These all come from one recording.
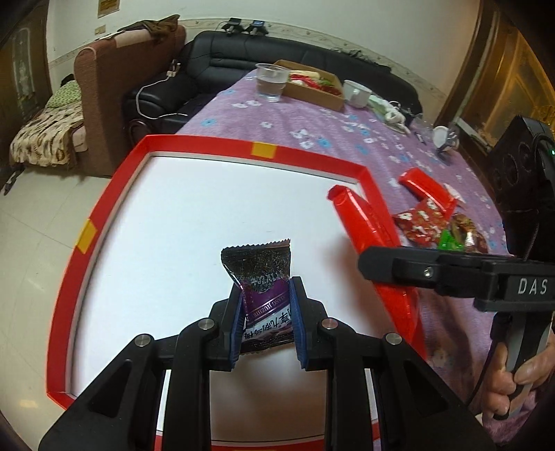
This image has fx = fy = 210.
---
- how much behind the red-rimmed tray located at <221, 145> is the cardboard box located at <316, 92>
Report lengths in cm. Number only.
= 19.7
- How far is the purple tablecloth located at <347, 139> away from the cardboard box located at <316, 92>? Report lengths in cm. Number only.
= 16.6
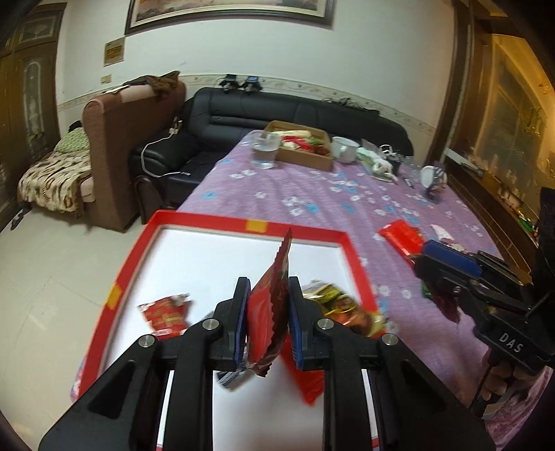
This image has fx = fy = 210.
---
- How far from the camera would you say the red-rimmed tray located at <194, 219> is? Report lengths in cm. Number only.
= 26.5
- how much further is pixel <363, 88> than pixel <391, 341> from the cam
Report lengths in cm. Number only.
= 131.5
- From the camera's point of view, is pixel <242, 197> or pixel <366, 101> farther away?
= pixel <366, 101>
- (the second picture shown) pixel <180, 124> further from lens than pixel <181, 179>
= Yes
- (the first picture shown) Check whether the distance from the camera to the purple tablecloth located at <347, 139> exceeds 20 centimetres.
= Yes
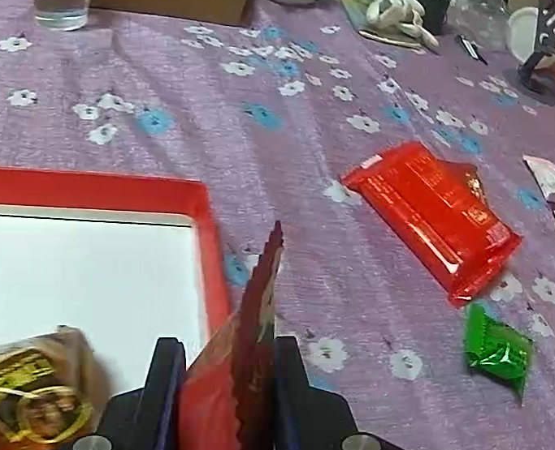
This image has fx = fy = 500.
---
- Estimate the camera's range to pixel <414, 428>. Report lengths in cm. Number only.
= 20.4
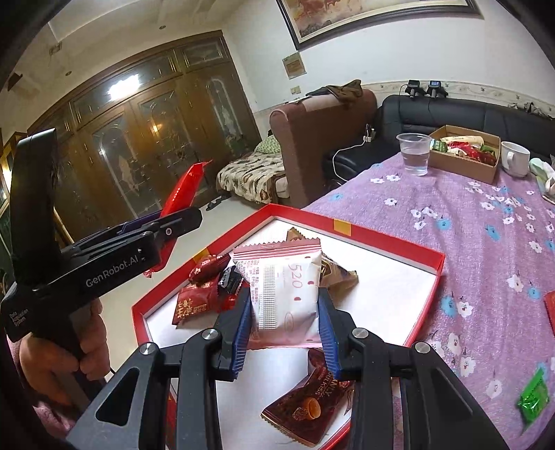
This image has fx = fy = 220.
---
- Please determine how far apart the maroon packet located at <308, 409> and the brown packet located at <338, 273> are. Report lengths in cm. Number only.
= 11.2
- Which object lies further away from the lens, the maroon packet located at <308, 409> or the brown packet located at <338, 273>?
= brown packet
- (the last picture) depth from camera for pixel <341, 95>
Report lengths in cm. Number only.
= 122.1
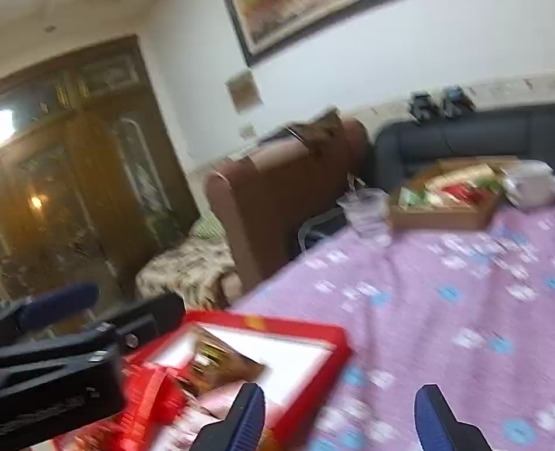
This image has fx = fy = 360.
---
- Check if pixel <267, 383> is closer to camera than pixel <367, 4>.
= Yes
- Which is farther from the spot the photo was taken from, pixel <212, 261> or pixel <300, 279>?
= pixel <212, 261>
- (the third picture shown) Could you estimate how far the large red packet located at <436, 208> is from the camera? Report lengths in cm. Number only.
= 29.2
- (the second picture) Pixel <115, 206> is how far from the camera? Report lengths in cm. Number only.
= 108.2
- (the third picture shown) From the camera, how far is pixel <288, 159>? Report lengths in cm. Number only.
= 32.3
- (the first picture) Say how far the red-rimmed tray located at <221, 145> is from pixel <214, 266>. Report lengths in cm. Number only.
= 12.9
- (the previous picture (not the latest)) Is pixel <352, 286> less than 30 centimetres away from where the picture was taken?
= Yes
